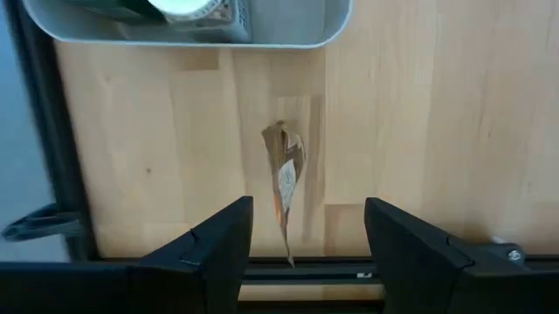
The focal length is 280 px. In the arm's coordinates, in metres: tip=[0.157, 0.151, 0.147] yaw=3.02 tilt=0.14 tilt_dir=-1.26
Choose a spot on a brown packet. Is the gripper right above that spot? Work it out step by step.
Brown packet: pixel (288, 155)
Where the gripper would land: (303, 144)
Offset right in the image ≈ -0.012 m
Offset up in the image ≈ 0.000 m
Image right, in the arm's axes = (cos(yaw), sin(yaw)) = (cos(3.02), sin(3.02)) = (-0.993, 0.121)
Image up, in the arm's axes = (-sin(yaw), cos(yaw)) = (-0.121, -0.993)
Move = offset right × image right + offset up × image up = -0.012 × (-0.993, 0.121) + 0.000 × (-0.121, -0.993) = (0.012, -0.001) m
Target = tip + move = (0.157, 0.151) + (0.012, -0.001) = (0.169, 0.150) m
Length of the move = √(0.012² + (-0.001)²) = 0.012 m
Lined up (within 0.02 m)? 0.012 < 0.02, so yes
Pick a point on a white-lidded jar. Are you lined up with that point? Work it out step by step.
White-lidded jar: pixel (214, 18)
Where the gripper would land: (303, 144)
Offset right in the image ≈ -0.051 m
Offset up in the image ≈ 0.084 m
Image right, in the arm's axes = (cos(yaw), sin(yaw)) = (cos(3.02), sin(3.02)) = (-0.993, 0.121)
Image up, in the arm's axes = (-sin(yaw), cos(yaw)) = (-0.121, -0.993)
Move = offset right × image right + offset up × image up = -0.051 × (-0.993, 0.121) + 0.084 × (-0.121, -0.993) = (0.040, -0.090) m
Target = tip + move = (0.157, 0.151) + (0.040, -0.090) = (0.197, 0.061) m
Length of the move = √(0.040² + (-0.090)²) = 0.098 m
Lined up (within 0.02 m)? 0.098 ≥ 0.02, so no
